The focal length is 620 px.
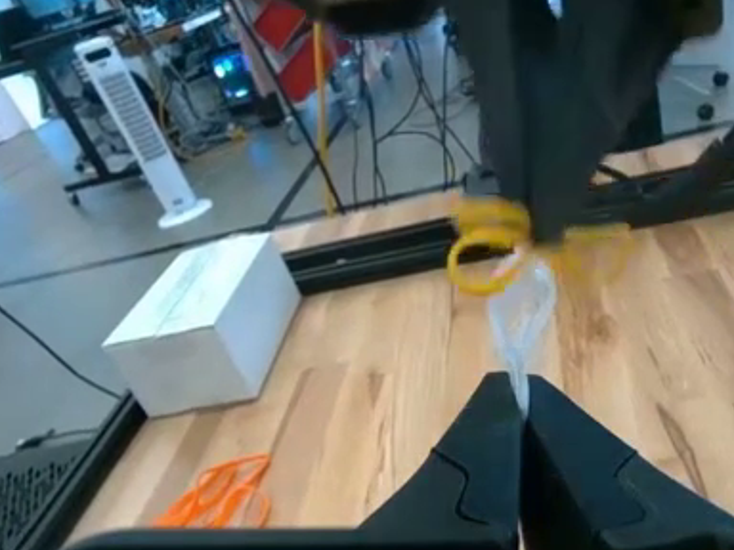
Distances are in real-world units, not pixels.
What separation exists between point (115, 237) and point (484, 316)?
3304 millimetres

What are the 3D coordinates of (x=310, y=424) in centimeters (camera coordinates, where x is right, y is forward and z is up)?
(-4.1, 47.5, -11.3)

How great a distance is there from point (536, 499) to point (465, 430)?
1.6 cm

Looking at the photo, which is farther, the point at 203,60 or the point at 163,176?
the point at 203,60

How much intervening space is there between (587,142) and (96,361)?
2.457 metres

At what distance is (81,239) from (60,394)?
1.591 meters

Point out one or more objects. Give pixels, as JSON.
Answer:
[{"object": "band", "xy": [488, 253]}]

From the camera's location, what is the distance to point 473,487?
63mm

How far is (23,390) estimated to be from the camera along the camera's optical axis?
2.381 metres

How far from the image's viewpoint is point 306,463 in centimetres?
44.2

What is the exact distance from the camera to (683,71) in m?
2.759

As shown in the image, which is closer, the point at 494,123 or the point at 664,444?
the point at 494,123

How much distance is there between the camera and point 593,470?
6.6 centimetres

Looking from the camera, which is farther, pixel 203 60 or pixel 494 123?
pixel 203 60

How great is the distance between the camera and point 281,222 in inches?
115.16

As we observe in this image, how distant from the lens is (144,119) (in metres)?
3.224

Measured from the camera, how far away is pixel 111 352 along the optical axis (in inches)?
20.52

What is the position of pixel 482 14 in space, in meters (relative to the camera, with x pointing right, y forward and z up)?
(0.027, 0.145, 0.061)
